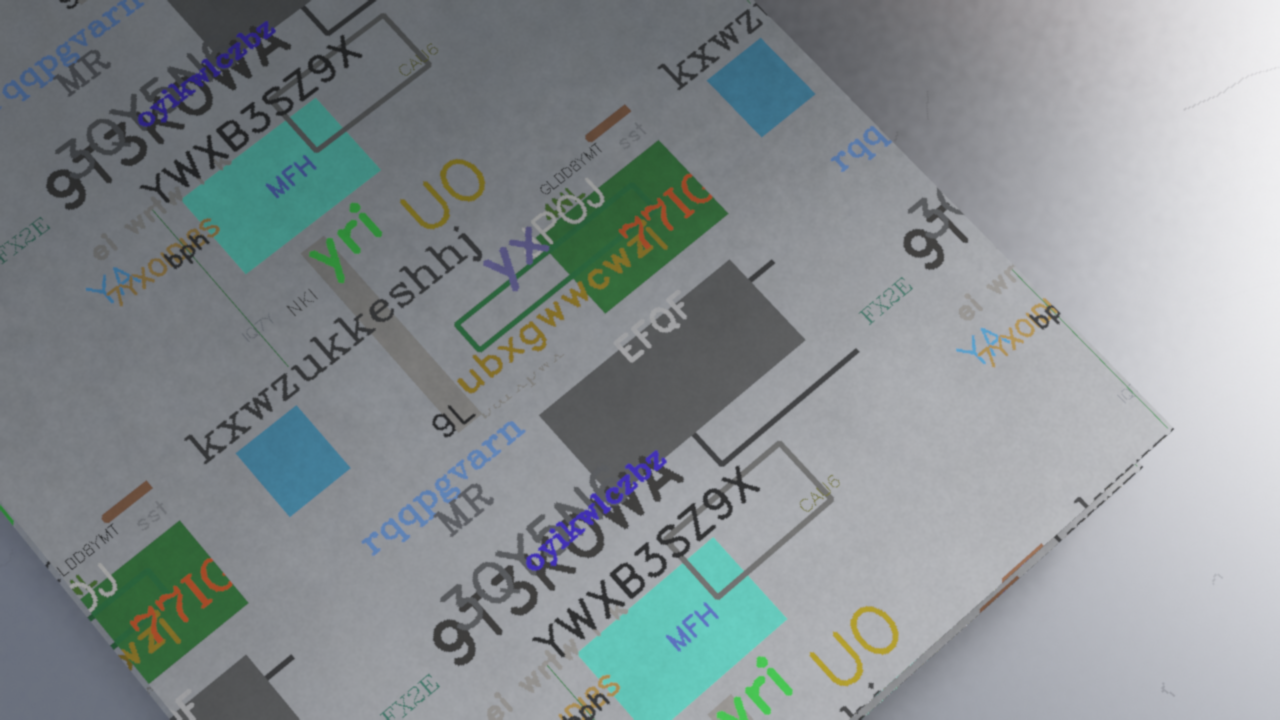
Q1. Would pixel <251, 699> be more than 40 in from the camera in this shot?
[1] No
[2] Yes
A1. 1

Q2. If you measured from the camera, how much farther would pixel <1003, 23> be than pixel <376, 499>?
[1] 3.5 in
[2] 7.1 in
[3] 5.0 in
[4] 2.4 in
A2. 4

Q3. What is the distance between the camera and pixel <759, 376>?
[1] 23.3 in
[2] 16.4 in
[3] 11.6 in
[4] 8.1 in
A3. 2

